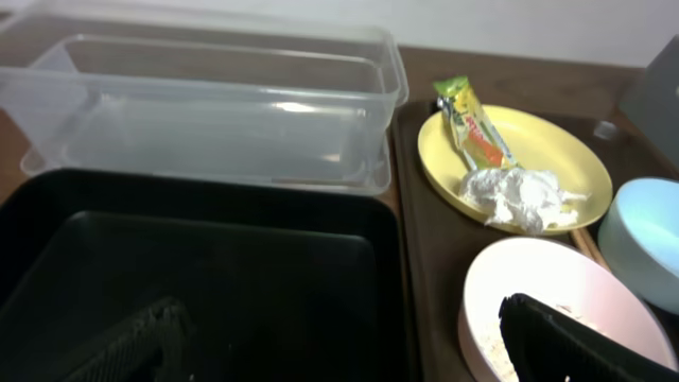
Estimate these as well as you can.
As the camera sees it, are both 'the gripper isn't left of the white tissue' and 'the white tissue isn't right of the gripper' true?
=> no
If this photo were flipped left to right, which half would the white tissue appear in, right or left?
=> left
